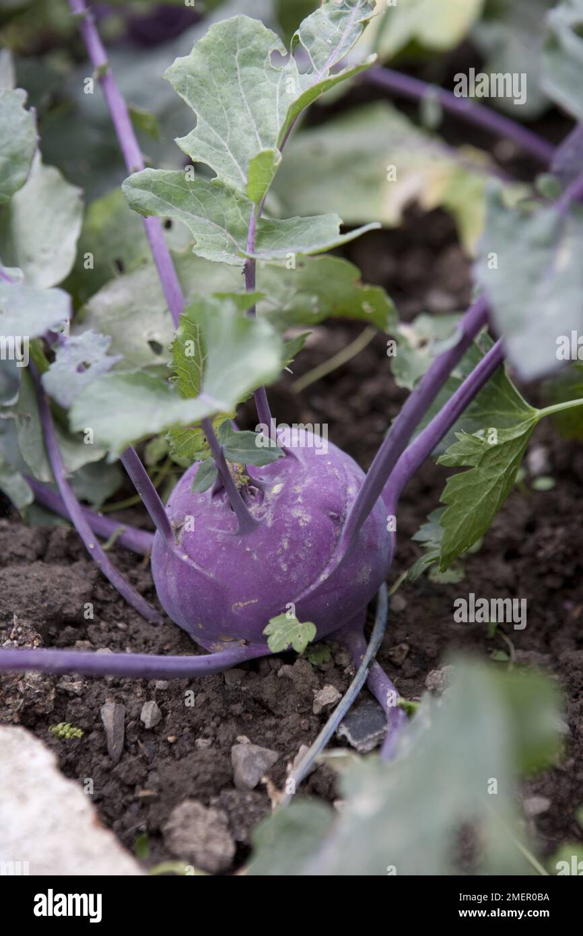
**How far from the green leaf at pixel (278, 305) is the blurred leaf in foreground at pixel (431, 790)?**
Approx. 284 millimeters.

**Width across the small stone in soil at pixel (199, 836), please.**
Approx. 24 millimeters.

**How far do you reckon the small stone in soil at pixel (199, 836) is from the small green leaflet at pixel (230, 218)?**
Approx. 198 millimeters.

